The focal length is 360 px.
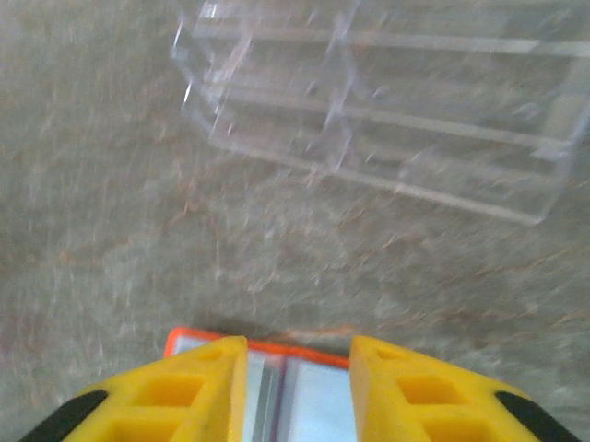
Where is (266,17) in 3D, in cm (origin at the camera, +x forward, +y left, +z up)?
(20.9, 1.9, 11.7)

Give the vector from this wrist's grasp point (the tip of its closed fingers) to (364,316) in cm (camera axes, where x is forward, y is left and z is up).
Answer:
(8.0, -3.1, -1.2)

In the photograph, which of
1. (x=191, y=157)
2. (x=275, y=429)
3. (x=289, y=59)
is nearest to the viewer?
(x=275, y=429)

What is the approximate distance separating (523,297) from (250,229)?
14.1cm

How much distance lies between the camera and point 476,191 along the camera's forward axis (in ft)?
0.547

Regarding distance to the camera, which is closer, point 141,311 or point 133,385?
point 133,385

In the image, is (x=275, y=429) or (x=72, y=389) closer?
(x=275, y=429)

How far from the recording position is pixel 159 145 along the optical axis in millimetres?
265

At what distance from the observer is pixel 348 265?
0.183 meters

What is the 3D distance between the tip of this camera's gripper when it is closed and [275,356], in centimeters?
8.8

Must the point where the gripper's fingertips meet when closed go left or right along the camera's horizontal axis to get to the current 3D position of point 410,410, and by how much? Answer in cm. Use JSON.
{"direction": "right", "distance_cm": 1.8}

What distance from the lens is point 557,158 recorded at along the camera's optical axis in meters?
0.156

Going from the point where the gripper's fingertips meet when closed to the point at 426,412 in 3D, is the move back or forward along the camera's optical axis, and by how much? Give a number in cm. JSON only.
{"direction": "back", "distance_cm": 3.5}

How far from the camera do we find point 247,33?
22.5cm

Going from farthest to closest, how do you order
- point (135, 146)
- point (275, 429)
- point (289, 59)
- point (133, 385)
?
point (135, 146), point (289, 59), point (275, 429), point (133, 385)

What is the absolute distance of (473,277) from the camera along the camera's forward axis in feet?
0.520

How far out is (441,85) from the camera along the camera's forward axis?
0.185 metres

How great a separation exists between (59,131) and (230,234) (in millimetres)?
227

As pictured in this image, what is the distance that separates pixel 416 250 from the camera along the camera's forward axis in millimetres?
172

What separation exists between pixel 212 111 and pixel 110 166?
0.331 feet

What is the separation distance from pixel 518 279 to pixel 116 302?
238 millimetres

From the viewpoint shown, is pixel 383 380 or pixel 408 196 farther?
pixel 408 196

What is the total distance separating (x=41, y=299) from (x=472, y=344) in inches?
11.84

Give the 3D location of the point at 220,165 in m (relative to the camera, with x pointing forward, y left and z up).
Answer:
(0.236, 0.051, 0.034)

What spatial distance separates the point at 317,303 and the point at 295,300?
0.013 meters

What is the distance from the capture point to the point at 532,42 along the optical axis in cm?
17.1

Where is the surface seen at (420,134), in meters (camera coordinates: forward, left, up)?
(0.184, -0.062, 0.043)
